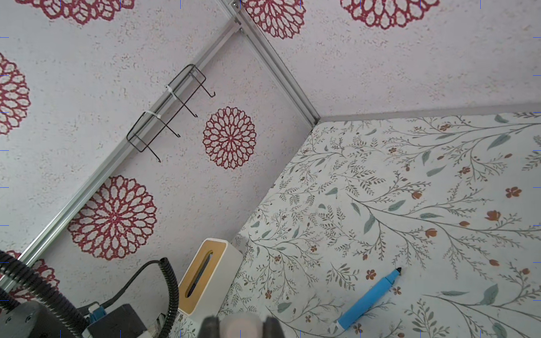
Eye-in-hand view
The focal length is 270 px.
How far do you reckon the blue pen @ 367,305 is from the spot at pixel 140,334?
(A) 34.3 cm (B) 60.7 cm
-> A
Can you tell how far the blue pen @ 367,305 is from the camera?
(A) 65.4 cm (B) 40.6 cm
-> B
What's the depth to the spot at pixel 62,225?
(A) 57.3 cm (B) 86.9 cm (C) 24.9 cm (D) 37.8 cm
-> A
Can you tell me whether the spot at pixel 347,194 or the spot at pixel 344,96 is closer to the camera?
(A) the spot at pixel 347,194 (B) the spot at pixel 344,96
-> A
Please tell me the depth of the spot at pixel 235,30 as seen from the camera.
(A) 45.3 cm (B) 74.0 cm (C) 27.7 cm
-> B
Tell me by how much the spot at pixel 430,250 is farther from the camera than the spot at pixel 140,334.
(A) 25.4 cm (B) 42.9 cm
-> A
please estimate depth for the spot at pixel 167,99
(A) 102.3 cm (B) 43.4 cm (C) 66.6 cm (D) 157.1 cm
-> C
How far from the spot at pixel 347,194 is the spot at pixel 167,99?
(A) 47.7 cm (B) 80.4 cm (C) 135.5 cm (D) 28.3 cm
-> A
